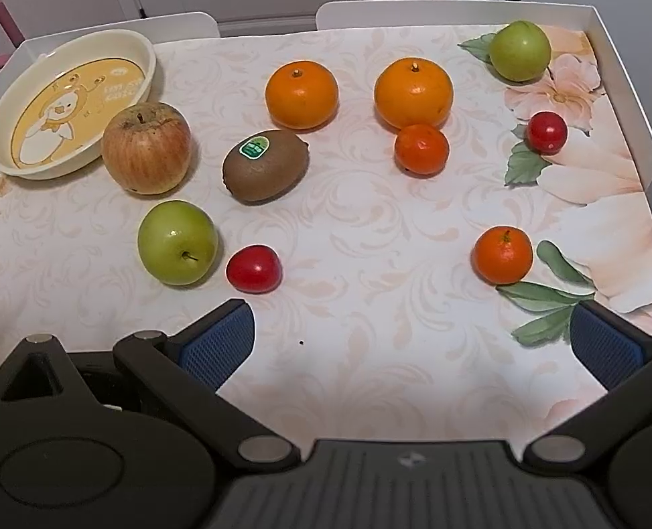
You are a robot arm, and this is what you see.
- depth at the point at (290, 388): 293 millimeters
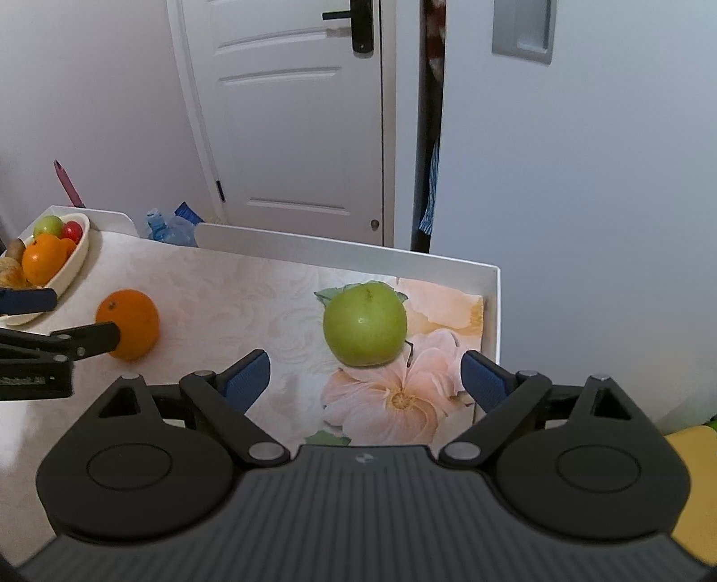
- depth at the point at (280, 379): 210 millimeters
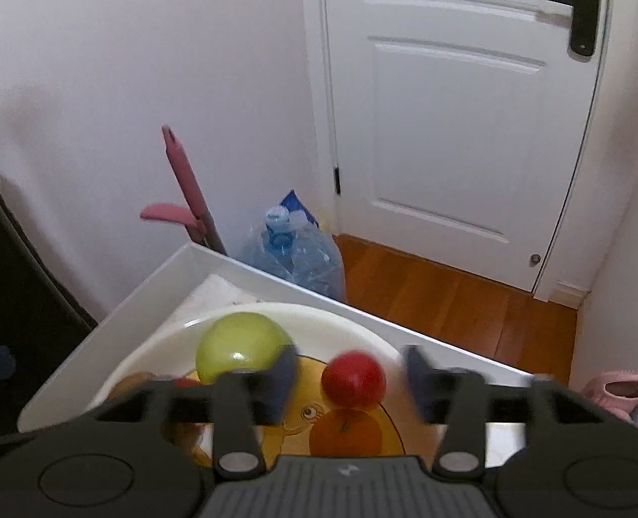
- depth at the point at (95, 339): 212 millimeters
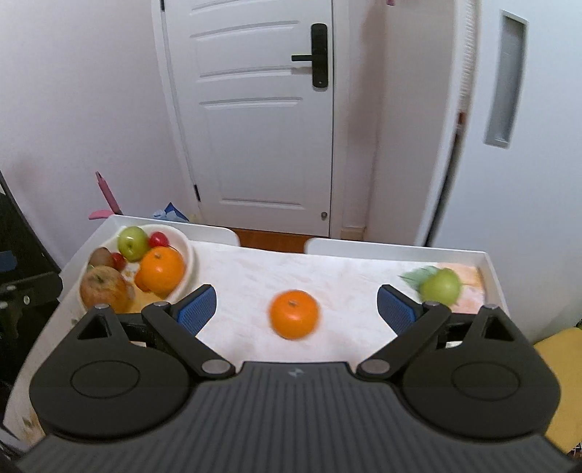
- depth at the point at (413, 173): 471 millimeters
